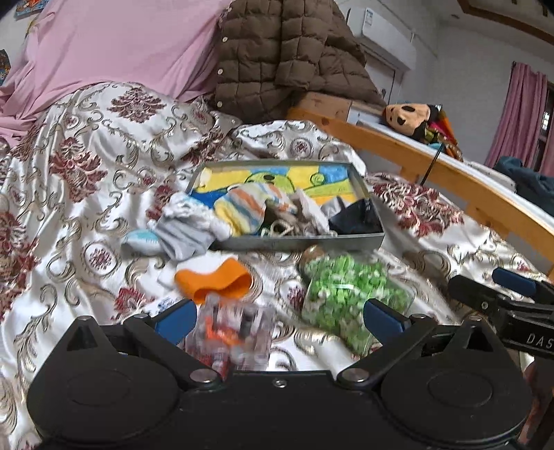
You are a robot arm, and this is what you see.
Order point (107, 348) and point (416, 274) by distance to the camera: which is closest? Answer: point (107, 348)
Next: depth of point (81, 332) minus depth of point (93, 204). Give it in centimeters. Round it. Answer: -34 cm
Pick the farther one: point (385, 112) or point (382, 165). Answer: point (385, 112)
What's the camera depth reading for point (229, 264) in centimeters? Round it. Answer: 33 cm
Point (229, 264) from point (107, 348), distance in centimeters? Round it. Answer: 27 cm
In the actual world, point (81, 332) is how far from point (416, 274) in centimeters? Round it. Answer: 45 cm
